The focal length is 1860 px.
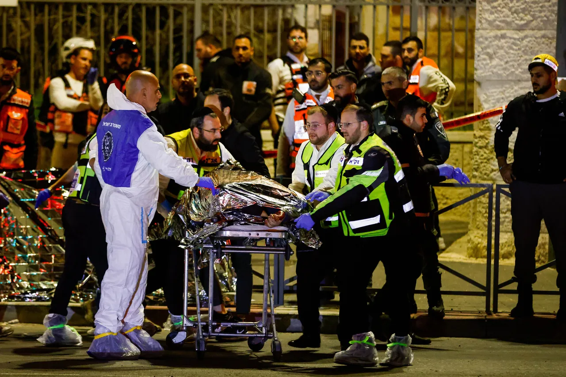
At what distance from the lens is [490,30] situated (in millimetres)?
21109

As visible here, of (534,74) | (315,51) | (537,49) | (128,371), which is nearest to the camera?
(128,371)

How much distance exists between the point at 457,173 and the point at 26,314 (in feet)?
13.2

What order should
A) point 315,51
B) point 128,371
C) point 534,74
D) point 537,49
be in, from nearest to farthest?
point 128,371
point 534,74
point 537,49
point 315,51

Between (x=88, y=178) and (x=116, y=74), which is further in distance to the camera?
(x=116, y=74)

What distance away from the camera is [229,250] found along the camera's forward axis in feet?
43.1

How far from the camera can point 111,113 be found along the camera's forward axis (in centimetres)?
1369

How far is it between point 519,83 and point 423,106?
19.3 feet

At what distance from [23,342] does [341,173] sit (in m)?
3.07

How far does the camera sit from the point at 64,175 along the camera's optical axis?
15.5 m

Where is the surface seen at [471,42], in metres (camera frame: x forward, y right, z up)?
(29.70, 3.01, 2.34)

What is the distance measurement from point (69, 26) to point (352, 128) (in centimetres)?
1951

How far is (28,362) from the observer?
1305 cm

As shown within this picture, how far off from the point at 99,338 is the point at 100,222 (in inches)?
64.0

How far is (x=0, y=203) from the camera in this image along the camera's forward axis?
15.0 meters

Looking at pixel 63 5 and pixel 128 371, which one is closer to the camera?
pixel 128 371

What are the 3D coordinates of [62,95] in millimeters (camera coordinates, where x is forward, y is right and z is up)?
(20578, -2444, 1034)

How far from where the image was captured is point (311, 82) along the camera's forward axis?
1823 cm

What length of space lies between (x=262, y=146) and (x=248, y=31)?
5275mm

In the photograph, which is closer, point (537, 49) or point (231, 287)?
point (231, 287)

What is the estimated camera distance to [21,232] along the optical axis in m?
17.1

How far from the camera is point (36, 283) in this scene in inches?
670

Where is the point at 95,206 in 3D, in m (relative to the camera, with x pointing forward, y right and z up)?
(14.70, -1.49, -0.14)
